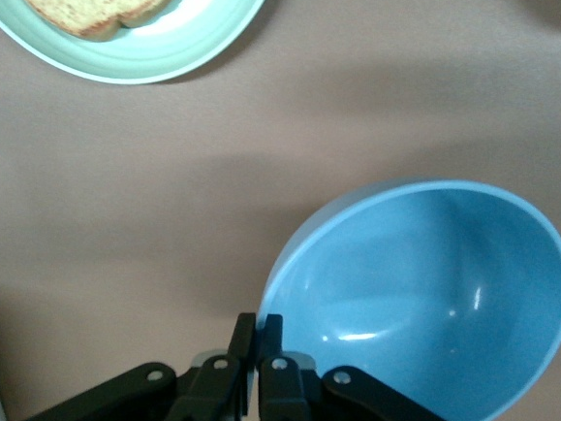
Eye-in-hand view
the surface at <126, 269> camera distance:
31 cm
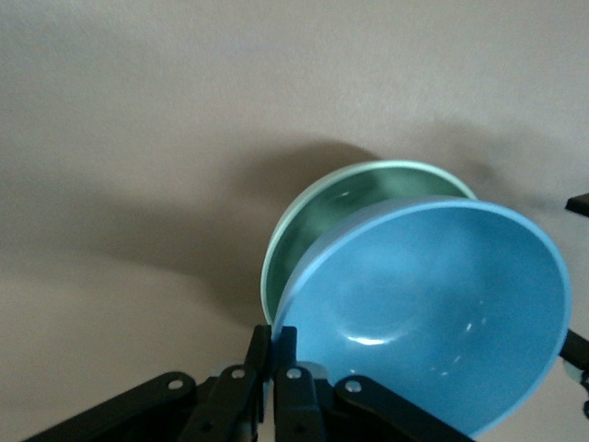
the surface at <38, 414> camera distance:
25 cm
